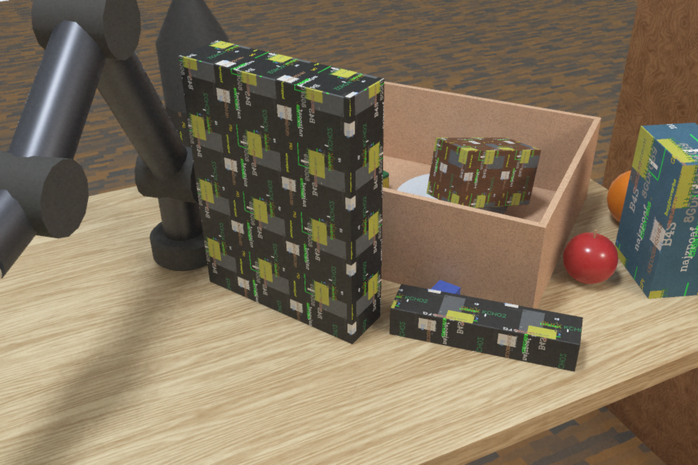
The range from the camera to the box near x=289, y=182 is 0.727m.
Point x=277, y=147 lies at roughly 0.715m from the camera.
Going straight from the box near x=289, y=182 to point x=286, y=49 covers 3.287m.
